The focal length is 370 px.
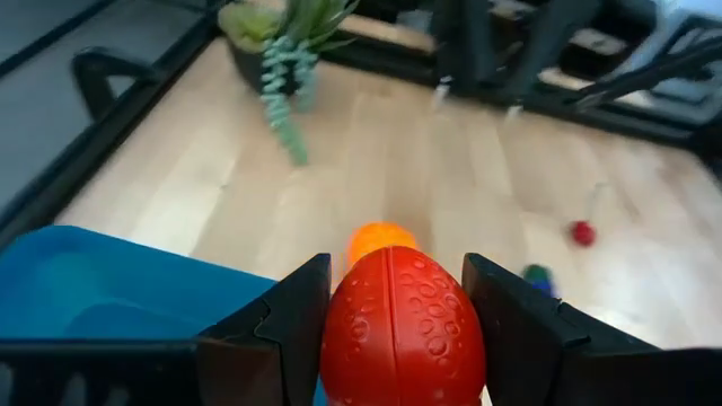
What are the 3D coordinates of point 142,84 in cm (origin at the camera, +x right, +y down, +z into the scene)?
(-21.7, -12.0, 35.4)

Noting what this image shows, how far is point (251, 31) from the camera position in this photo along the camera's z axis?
1.187 ft

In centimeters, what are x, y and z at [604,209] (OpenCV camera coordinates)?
(27.0, 0.3, 40.8)

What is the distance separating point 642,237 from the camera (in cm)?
38.9

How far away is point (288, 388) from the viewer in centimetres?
6.6

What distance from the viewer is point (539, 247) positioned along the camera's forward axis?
1.133 feet

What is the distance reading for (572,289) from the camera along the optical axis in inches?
12.58

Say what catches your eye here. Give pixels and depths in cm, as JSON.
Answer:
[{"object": "red dimpled strawberry", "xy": [403, 328], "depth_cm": 7.2}]

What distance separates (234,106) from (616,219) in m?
0.435

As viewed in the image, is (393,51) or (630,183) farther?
(393,51)

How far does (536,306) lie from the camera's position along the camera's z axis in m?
0.070

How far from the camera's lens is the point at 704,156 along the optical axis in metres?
0.534

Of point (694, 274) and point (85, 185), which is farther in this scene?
point (694, 274)

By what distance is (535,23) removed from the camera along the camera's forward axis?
9.31 inches

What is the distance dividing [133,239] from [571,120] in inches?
21.79

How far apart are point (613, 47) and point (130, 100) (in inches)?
15.82

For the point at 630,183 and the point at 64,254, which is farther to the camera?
the point at 630,183

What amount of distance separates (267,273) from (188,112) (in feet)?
0.671
